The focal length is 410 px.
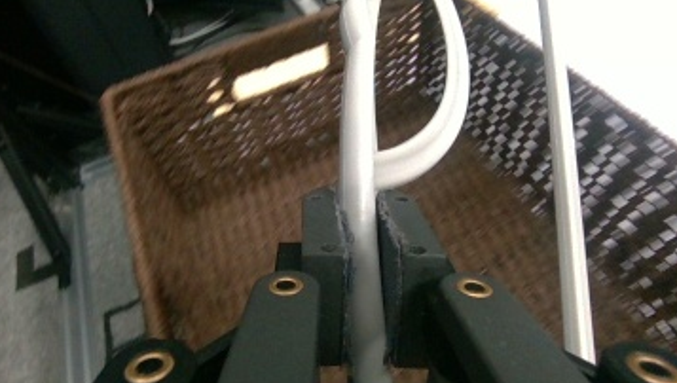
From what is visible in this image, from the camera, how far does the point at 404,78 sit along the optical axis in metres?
0.392

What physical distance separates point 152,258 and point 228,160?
16.3 centimetres

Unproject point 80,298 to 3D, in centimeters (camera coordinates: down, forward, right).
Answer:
(30.3, 112.0, -73.0)

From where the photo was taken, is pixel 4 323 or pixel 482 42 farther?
pixel 4 323

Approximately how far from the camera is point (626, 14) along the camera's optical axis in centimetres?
46.4

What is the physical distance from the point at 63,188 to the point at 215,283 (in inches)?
52.78

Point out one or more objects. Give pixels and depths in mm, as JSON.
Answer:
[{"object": "basket", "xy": [201, 203], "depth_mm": 356}]

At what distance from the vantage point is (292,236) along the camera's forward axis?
1.098 feet

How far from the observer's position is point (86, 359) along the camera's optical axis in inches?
40.40

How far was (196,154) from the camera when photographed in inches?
13.46

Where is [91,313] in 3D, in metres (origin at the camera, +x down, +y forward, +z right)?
(0.338, 1.094, -0.681)

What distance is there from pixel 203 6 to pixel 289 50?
1487mm

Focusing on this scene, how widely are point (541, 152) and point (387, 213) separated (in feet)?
0.810

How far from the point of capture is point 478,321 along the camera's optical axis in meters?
0.063

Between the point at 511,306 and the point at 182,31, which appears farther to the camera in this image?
the point at 182,31

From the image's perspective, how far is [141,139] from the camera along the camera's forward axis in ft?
0.996

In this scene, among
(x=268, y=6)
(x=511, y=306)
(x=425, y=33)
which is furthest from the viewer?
(x=268, y=6)

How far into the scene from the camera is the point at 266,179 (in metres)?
0.367
